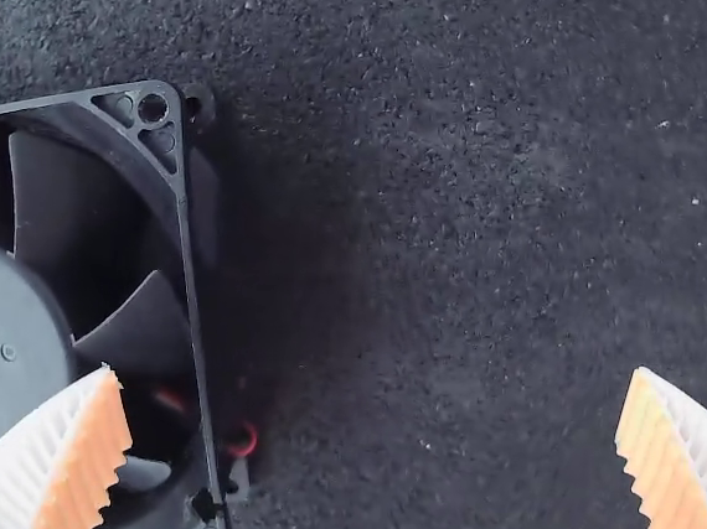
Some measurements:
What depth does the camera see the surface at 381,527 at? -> Its depth is about 0.155 meters.
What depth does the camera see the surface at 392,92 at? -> Its depth is about 0.132 meters.
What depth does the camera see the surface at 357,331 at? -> Its depth is about 0.143 meters.
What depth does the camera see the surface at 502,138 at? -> Its depth is about 0.134 meters.
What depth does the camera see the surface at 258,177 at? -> Its depth is about 0.136 meters.
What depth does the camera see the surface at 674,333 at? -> Its depth is about 0.144 meters.
